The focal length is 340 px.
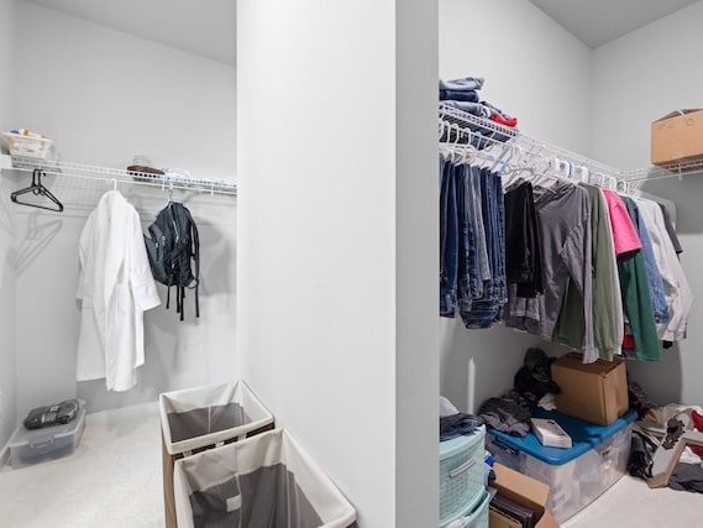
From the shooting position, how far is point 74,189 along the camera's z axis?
236 cm

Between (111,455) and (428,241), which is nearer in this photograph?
(428,241)

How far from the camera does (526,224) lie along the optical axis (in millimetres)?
1409

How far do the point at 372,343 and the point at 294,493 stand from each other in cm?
61

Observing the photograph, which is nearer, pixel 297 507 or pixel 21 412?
pixel 297 507

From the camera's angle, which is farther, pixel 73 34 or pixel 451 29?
pixel 73 34

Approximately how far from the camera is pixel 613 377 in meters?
1.88

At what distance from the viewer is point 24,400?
2.21 metres

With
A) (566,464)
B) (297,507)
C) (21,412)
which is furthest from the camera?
(21,412)

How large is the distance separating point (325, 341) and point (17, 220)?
250cm

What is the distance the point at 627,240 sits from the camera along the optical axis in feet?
5.08

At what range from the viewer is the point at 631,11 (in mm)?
2310

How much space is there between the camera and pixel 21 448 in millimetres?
1921

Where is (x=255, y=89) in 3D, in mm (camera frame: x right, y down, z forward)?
(-377, -686, 1335)

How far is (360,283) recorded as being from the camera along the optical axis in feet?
2.31

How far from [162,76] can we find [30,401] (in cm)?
246

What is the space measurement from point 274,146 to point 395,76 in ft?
2.13

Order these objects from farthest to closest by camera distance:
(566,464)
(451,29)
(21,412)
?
(21,412), (451,29), (566,464)

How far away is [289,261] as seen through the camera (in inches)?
41.0

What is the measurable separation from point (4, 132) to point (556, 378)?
11.5 feet

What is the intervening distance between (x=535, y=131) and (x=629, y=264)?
1134 mm

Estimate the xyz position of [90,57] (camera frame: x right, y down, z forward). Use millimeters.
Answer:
(-1817, -1443, 2403)

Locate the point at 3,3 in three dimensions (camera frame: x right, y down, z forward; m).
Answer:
(-1.96, -1.47, 1.96)
